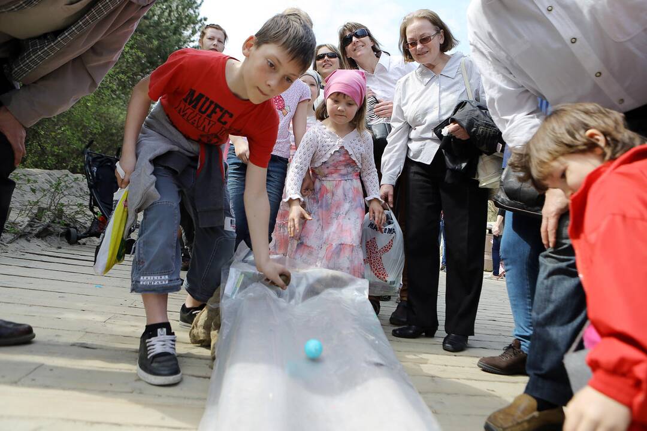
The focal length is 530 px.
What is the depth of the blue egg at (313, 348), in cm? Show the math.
Edges: (313, 338), (313, 360)
Real span ≈ 7.0 cm
Span in the image = 360 − 338 = 22 px
Depth = focal length × real span / span in the image = 530 × 7.0 / 22 = 168.6 cm
